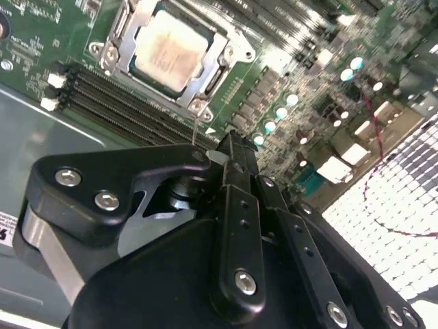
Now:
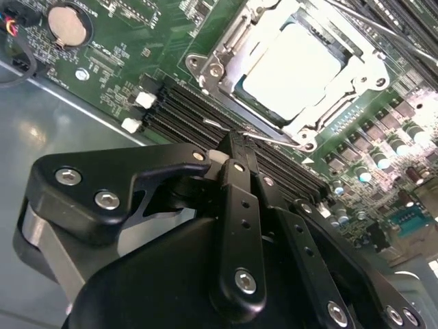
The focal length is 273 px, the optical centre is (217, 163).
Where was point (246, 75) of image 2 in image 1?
[135, 56]
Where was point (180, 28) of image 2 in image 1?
[79, 21]
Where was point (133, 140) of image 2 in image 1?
[56, 120]
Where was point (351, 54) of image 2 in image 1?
[214, 32]
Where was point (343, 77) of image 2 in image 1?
[213, 52]
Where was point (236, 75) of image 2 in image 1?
[128, 56]
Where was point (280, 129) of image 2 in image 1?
[176, 101]
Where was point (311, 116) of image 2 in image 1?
[197, 87]
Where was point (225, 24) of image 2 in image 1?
[113, 15]
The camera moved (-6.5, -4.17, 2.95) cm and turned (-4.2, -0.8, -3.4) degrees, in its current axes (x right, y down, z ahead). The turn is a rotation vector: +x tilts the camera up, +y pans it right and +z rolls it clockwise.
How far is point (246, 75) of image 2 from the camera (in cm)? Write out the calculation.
Match in image 1: (135, 56)
Lens distortion: small
Corrected for the turn = (135, 56) rotated by (4.2, 0.8, 3.4) degrees = (144, 28)
Disparity in x = 144 − 246 = -102 px
Pixels from centre = 144 − 217 = -73 px
Depth = (focal length × move right − pixels from centre × move ahead) ÷ disparity = (273 × (-6.5) − (-73) × 2.95) ÷ (-102) = (-1774.5 − (-215.35)) ÷ (-102) = -1559.15 ÷ (-102) = 15.3 cm
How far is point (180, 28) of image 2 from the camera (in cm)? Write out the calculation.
Match in image 1: (79, 21)
Lens distortion: small
Corrected for the turn = (79, 21) rotated by (4.2, 0.8, 3.4) degrees = (87, -13)
Disparity in x = 87 − 180 = -93 px
Pixels from centre = 87 − 217 = -130 px
Depth = (focal length × move right − pixels from centre × move ahead) ÷ disparity = (273 × (-6.5) − (-130) × 2.95) ÷ (-93) = (-1774.5 − (-383.5)) ÷ (-93) = -1391 ÷ (-93) = 15.0 cm
